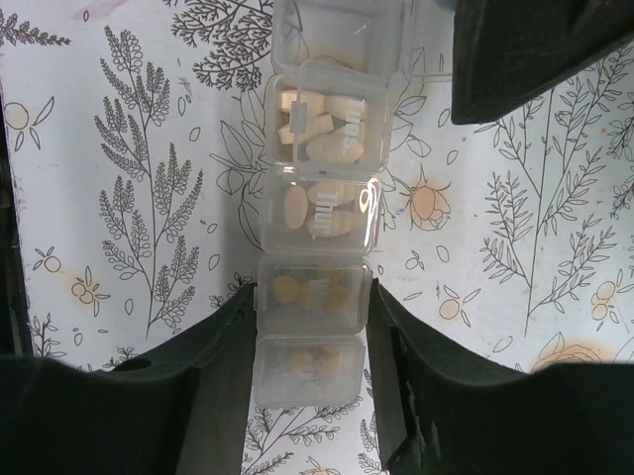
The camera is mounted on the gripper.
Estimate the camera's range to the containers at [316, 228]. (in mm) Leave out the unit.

134

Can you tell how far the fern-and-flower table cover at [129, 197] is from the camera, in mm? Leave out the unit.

140

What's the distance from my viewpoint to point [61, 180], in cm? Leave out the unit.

14

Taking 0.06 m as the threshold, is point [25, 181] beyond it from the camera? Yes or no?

Yes.

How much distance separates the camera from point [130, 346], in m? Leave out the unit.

0.15

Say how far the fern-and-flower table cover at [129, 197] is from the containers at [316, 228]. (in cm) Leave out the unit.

7

